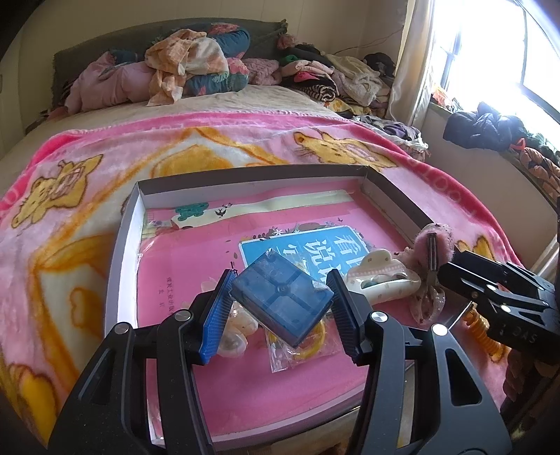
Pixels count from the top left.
[request] What's the camera depth reading for the pink clip located at (434, 242)? Answer in centimetres. Tell me briefly.
[reply] The camera is 15.1 cm from the pink clip located at (434, 242).
[request] Work out how far the blue printed card located at (315, 245) is from the camera's viewpoint. Answer in centimetres. Tell me briefly.
[reply] That's 19.9 cm.
[request] The small blue plastic box located at (282, 299) or the shallow pink-lined tray located at (245, 182), which one's closer? Tell me briefly.
[reply] Going with the small blue plastic box.
